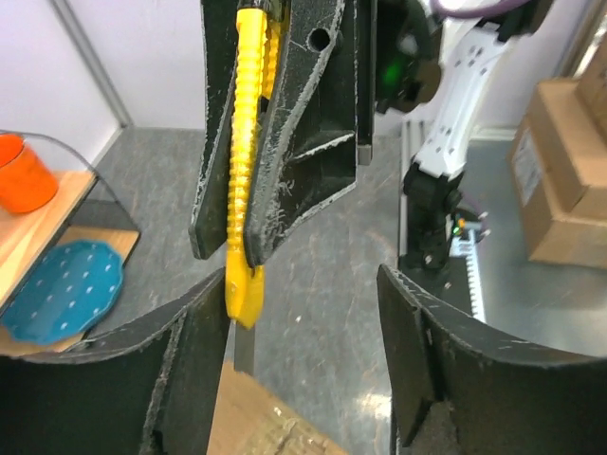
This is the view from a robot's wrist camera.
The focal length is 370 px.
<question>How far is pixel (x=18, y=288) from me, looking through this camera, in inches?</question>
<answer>About 19.0in</answer>
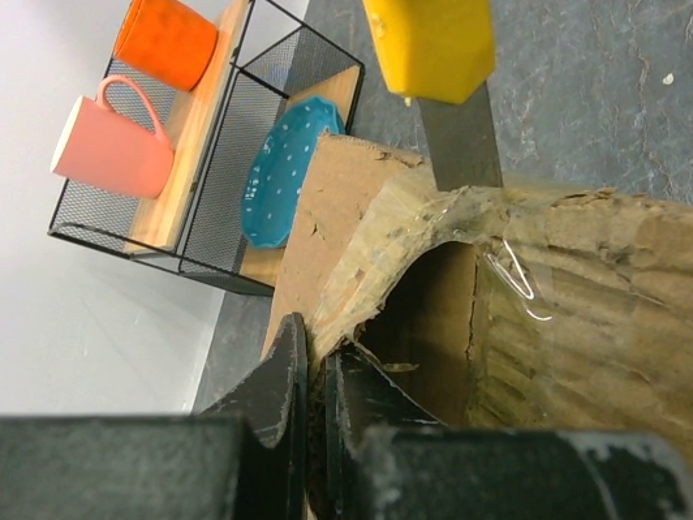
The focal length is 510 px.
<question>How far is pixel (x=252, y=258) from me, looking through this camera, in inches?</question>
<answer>About 26.3in</answer>
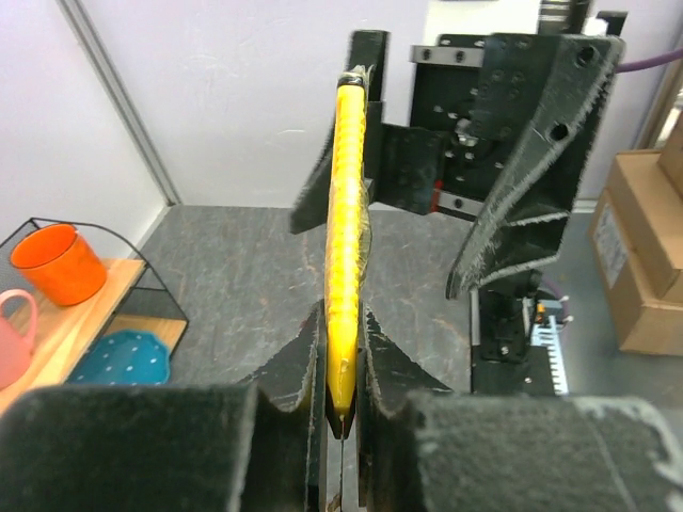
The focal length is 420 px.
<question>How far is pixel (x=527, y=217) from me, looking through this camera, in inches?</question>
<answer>About 7.7in</answer>
